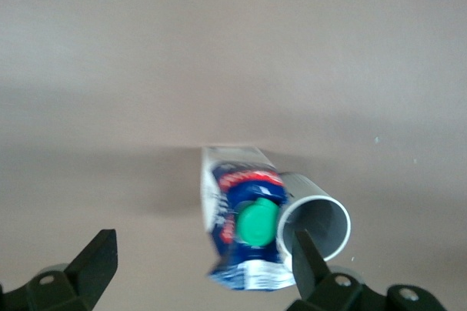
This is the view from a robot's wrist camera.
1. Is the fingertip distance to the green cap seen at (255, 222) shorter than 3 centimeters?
no
